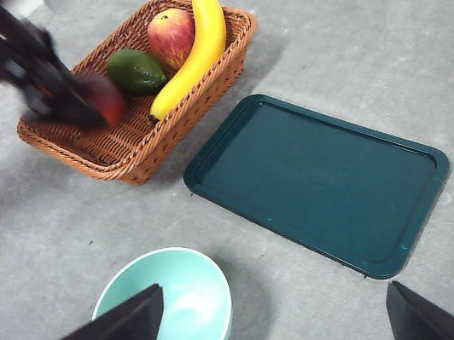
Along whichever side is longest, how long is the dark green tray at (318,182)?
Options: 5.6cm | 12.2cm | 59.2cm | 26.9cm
26.9cm
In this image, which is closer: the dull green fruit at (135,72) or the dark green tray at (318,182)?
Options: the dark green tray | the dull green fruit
the dark green tray
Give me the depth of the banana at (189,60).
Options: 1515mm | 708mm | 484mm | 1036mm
484mm
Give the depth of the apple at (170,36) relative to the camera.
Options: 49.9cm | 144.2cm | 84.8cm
49.9cm
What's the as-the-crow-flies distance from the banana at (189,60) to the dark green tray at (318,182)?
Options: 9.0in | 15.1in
9.0in
